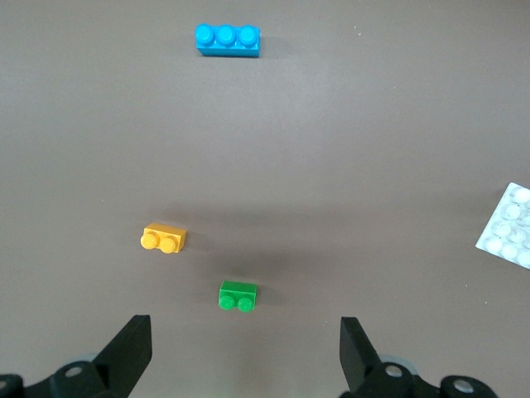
(1) Let me know the length of the blue three-stud brick located at <225, 41>.
(A) 195 millimeters
(B) 20 millimeters
(C) 91 millimeters
(D) 43 millimeters
Solution: C
